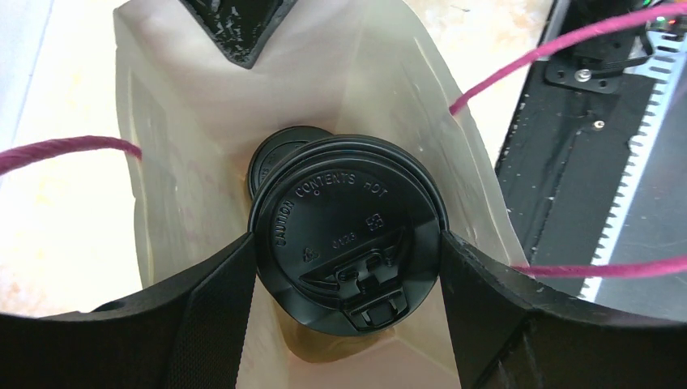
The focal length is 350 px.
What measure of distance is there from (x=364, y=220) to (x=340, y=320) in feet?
0.147

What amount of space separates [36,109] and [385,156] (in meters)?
0.675

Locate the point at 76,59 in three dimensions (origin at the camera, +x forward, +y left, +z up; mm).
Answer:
(538, 425, 210)

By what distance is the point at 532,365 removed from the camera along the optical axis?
7.1 cm

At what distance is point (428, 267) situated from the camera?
144 millimetres

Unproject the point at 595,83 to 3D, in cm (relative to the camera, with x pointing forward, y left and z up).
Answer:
(35.5, -25.2, 11.4)

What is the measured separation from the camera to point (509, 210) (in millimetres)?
379

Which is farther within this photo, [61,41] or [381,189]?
[61,41]

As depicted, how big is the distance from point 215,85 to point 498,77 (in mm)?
310

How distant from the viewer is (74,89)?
537 mm

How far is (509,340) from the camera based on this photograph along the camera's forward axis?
81 millimetres

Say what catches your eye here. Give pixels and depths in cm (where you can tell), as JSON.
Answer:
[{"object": "beige paper bag", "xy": [404, 89]}, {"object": "takeout coffee cup", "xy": [348, 235], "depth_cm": 14.4}]

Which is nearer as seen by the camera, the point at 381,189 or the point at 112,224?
the point at 381,189

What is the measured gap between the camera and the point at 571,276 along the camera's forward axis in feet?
1.173

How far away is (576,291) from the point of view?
0.357 metres

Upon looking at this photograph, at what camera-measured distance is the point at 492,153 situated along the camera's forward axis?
15.27 inches

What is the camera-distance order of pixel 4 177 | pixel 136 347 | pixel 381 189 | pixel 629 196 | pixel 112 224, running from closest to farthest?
1. pixel 136 347
2. pixel 381 189
3. pixel 629 196
4. pixel 112 224
5. pixel 4 177

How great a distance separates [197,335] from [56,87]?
659 millimetres
